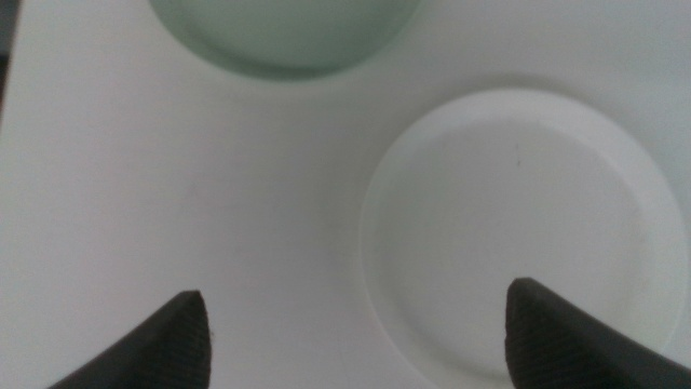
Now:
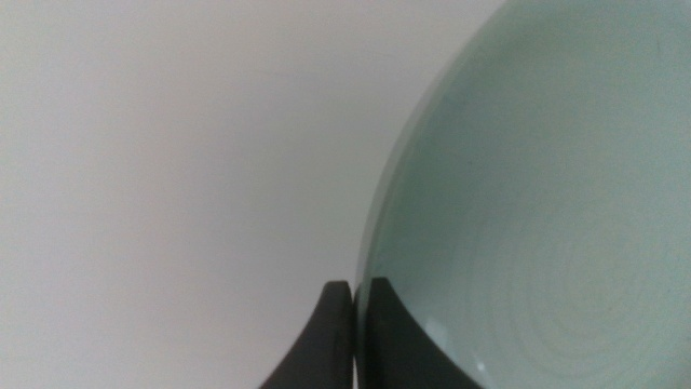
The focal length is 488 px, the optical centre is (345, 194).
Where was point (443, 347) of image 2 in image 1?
on the gripper
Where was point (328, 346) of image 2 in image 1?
on the gripper
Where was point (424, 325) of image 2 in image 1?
on the gripper
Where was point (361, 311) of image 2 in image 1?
on the gripper
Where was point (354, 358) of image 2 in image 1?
on the gripper
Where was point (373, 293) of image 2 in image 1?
on the gripper
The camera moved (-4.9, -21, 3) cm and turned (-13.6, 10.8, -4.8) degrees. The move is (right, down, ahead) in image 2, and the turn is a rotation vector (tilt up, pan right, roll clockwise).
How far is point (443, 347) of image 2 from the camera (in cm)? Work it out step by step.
Match in image 1: it moves with the camera, so can't triangulate
Estimated depth ≈ 8.5 cm
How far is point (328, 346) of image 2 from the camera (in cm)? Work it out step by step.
Match in image 1: it moves with the camera, so can't triangulate
Estimated depth ≈ 8.8 cm
